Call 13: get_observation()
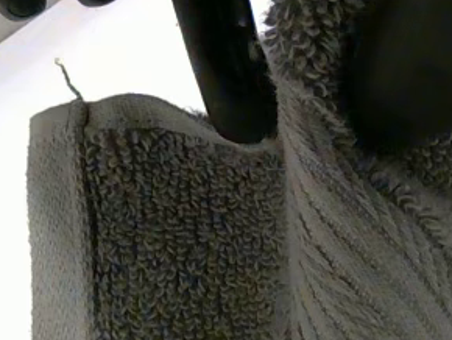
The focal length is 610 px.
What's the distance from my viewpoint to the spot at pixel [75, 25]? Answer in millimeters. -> 642 millimeters.
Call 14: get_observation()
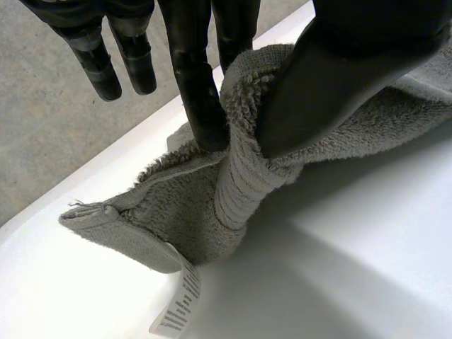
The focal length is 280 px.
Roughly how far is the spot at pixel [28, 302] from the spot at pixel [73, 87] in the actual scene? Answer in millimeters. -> 464 millimeters.
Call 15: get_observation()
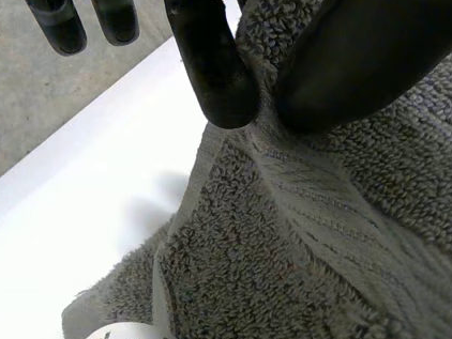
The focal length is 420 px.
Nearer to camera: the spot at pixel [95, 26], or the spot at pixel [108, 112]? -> The spot at pixel [108, 112].
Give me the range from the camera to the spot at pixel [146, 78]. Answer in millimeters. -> 493 millimeters.
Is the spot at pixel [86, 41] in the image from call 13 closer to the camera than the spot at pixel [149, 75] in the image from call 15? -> No.
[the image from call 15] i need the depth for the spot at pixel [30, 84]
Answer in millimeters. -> 517 millimeters.
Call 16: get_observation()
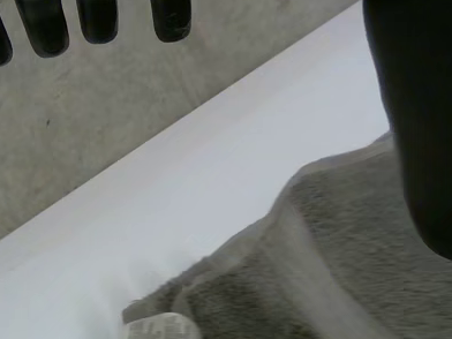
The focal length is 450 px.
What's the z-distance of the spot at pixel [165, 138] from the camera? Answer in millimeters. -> 641 millimeters.
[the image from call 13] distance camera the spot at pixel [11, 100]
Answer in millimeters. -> 559 millimeters.
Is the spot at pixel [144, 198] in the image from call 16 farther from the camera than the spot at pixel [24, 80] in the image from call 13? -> No.
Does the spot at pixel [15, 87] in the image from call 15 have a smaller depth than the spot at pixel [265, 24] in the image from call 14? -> Yes.
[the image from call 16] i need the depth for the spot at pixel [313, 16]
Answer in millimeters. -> 785 millimeters.
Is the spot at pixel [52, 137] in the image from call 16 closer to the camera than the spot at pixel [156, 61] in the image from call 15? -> No.
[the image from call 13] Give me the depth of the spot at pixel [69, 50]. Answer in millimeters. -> 592 millimeters.
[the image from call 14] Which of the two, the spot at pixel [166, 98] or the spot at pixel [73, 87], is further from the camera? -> The spot at pixel [166, 98].
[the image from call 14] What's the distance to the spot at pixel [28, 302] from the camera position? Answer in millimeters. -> 311 millimeters.
